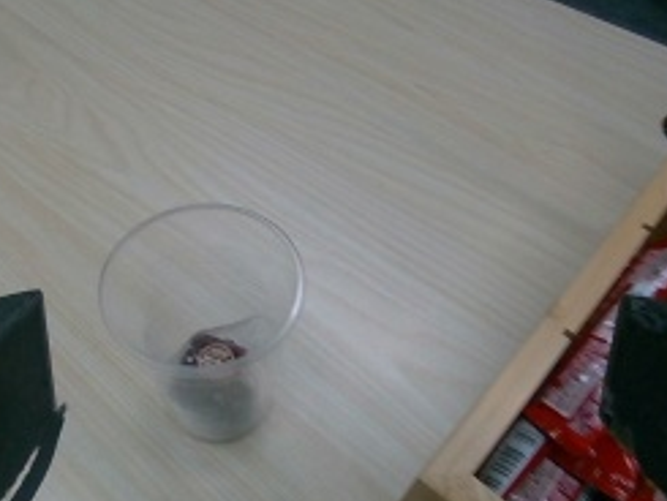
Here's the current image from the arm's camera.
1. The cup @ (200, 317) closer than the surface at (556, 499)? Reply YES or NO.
NO
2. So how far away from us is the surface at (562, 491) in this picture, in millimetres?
Looks like 216 mm.
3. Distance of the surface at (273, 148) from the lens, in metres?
Looks like 0.379 m.
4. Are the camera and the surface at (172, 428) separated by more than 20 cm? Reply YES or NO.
YES
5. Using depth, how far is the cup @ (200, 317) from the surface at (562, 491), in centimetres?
It's about 15.5 cm.
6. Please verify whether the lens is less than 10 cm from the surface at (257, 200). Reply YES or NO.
NO
